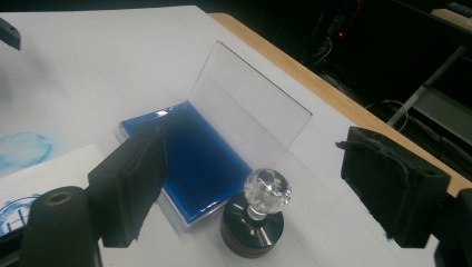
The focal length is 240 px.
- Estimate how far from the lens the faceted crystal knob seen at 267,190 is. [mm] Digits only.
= 167
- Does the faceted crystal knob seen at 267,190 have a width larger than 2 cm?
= yep
